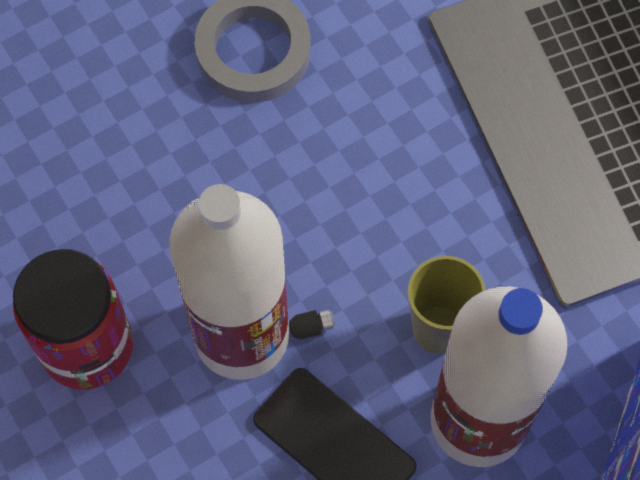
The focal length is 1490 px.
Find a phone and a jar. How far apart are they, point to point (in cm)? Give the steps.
Phone: pixel (329, 433), depth ≈ 133.2 cm
Jar: pixel (73, 318), depth ≈ 122.8 cm
Difference in the image plane ≈ 23.8 cm
Depth difference = 133.2 - 122.8 = 10.4 cm
Straight-line distance = √(difference in the image plane² + depth difference²) = √(23.8² + 10.4²) = 26.0 cm
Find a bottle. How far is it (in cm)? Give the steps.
Position in the image: (232, 281)
Edge pixels: (179, 285), (284, 278)
Span in pixels = √((284 - 179)² + (285 - 278)²) = 105 px
True span ≈ 8.5 cm
Distance = focal length · true span / span in pixels = 1490 · 8.5 / 105 = 120.6 cm
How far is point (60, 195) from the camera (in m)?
1.43
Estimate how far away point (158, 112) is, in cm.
145.9
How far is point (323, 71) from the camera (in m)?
1.48
